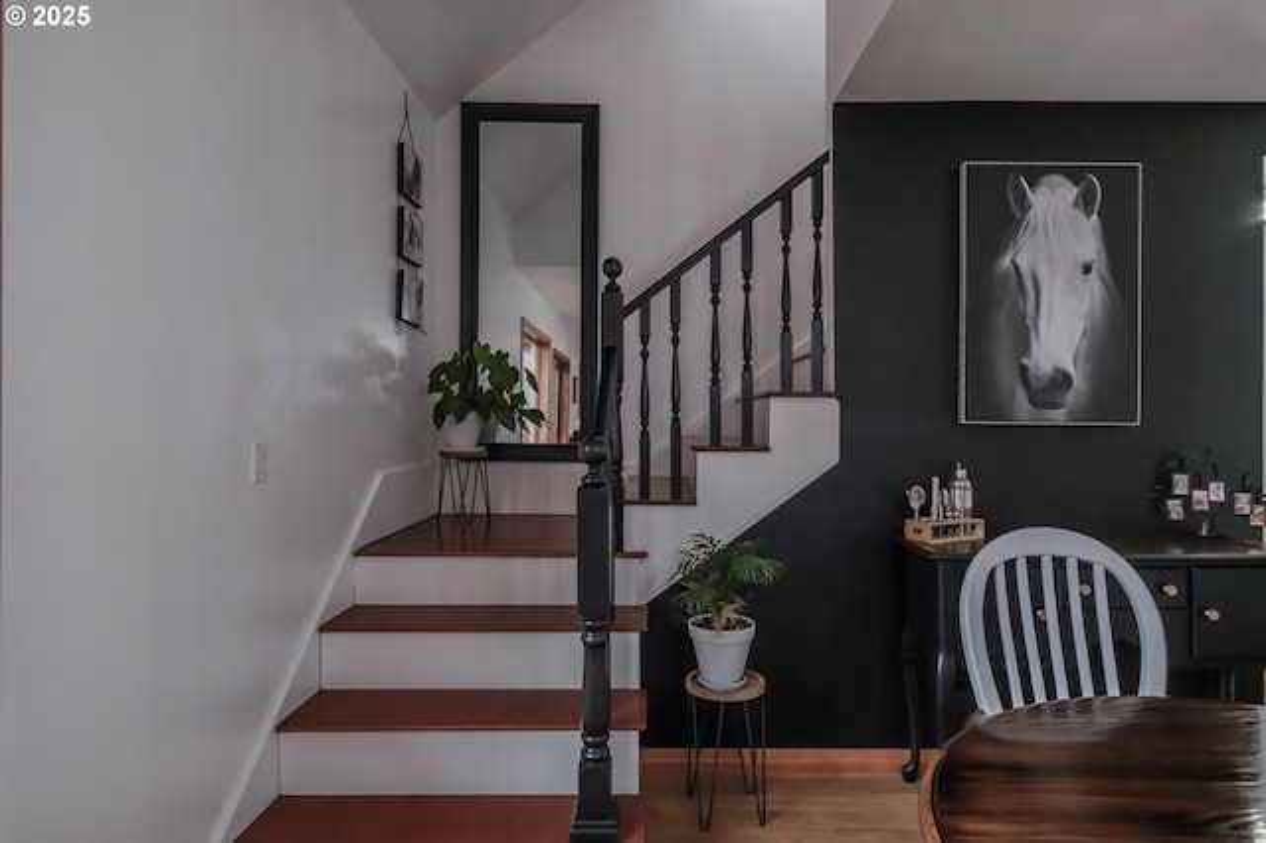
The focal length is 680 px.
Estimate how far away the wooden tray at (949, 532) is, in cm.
266.4
